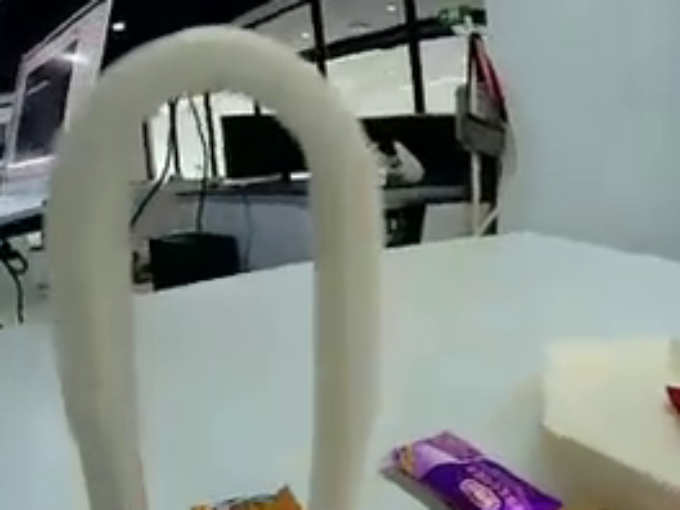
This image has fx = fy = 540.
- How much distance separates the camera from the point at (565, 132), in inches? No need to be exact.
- Estimated at 102 in.
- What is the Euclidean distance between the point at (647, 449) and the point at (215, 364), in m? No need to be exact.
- ~0.29 m
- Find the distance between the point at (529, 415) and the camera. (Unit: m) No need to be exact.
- About 0.29 m from the camera.
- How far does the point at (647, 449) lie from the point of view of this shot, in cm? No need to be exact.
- Depth: 24 cm.
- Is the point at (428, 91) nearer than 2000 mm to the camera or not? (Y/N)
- N
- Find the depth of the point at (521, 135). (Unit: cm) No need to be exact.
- 272 cm, roughly.
